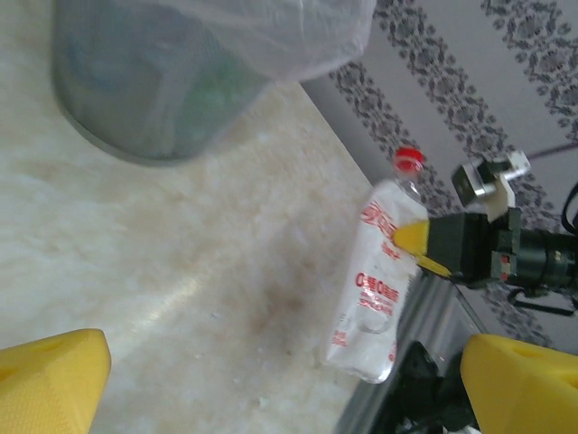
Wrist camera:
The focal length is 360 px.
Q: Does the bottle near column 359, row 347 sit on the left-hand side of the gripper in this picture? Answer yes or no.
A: no
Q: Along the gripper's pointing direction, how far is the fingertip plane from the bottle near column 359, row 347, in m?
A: 0.149 meters
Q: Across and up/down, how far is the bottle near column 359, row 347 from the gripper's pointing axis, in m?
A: right: 0.062 meters, down: 0.152 meters
